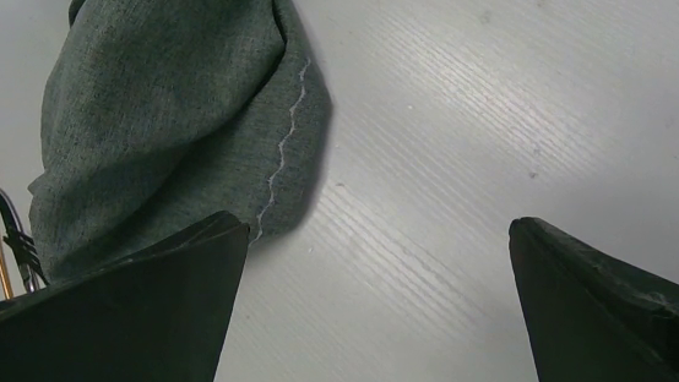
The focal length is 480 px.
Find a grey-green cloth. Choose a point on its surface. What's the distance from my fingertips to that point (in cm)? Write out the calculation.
Where the fingertips would meet: pixel (373, 227), depth ≈ 14.9 cm
Grey-green cloth: pixel (186, 105), depth ≈ 27.9 cm
Forward = object depth − fingertip depth = 27.9 − 14.9 = 13.0 cm
Right of the fingertips ≈ -11.1 cm
Down from the fingertips ≈ -5.5 cm
Distance = √(forward² + right² + down²) = √(13.0² + (-11.1)² + (-5.5)²) = 18.0 cm
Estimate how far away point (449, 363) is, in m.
0.266
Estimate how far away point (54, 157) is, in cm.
25.7
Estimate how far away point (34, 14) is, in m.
0.391
